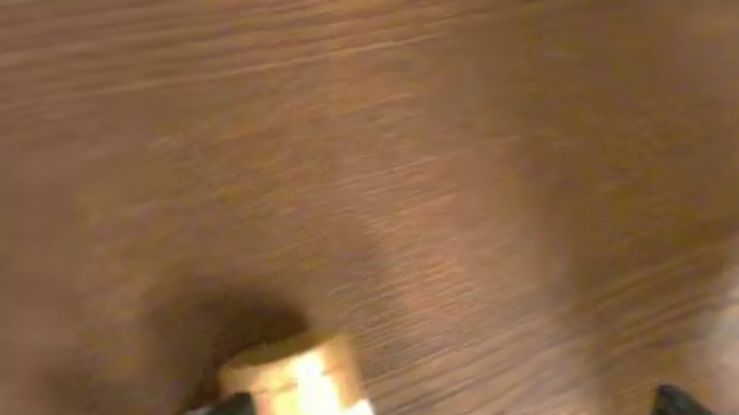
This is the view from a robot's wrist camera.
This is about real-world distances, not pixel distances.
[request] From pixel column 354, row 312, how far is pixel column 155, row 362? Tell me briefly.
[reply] It comes to 7.9 cm.
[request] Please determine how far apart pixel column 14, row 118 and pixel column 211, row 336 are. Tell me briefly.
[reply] It comes to 11.3 cm.
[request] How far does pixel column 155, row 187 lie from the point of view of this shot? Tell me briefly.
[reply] Pixel column 155, row 187 sits about 27.0 cm away.
